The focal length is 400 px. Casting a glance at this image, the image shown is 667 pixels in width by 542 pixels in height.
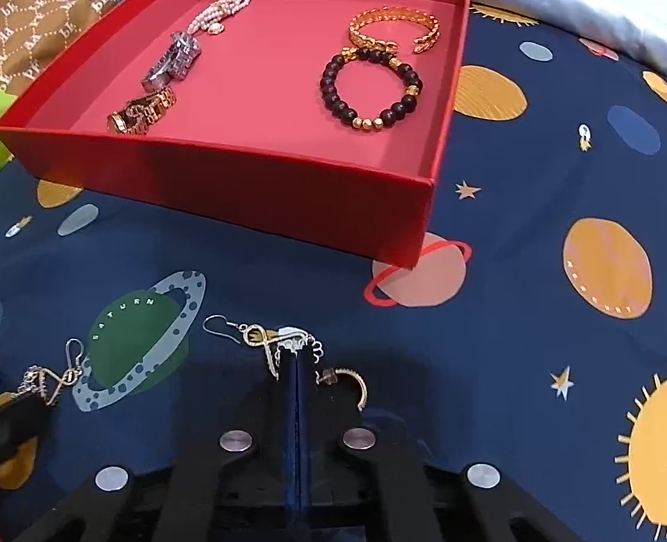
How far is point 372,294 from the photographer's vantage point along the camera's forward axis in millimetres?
143

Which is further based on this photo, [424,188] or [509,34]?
[509,34]

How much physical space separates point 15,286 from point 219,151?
0.143 meters

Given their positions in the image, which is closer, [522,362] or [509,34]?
[522,362]

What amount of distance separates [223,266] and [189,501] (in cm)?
10.6

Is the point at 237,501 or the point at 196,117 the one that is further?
the point at 196,117

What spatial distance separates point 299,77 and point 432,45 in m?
0.087

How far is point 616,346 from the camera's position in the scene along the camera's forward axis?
0.125 meters

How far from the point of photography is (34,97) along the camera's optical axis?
0.177 metres

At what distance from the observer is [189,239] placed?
0.161 m

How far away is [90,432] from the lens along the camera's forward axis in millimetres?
125

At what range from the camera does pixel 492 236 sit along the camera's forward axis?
15.1 cm

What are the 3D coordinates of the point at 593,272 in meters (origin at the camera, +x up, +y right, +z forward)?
(-0.001, 0.109, 0.140)

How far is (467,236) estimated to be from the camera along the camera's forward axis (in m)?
0.151

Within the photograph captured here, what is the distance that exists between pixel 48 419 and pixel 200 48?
9.69 inches

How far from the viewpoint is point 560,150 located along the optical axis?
0.172 meters

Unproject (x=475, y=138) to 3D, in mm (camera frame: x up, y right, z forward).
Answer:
(64, 70, 178)

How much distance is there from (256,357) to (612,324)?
0.139 m

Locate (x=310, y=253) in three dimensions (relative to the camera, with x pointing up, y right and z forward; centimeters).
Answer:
(0.7, -0.9, 15.3)

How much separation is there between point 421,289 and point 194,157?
92 mm

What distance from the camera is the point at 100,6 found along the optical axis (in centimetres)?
23.2

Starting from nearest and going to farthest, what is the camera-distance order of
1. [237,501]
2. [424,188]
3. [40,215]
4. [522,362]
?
[237,501] < [424,188] < [522,362] < [40,215]

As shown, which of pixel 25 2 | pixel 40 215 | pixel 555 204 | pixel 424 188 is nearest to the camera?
pixel 424 188
